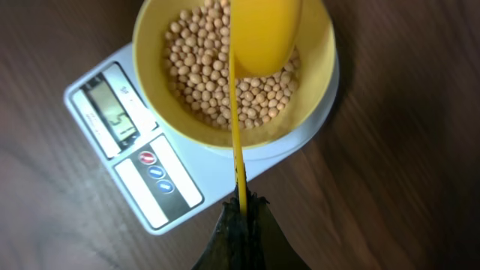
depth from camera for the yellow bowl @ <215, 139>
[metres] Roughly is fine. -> about 0.15 metres
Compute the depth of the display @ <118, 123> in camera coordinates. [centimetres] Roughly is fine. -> about 21 centimetres
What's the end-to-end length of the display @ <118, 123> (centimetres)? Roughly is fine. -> about 5 centimetres
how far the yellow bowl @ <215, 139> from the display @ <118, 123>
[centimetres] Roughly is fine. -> about 10 centimetres
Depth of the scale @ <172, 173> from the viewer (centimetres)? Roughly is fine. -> about 20 centimetres
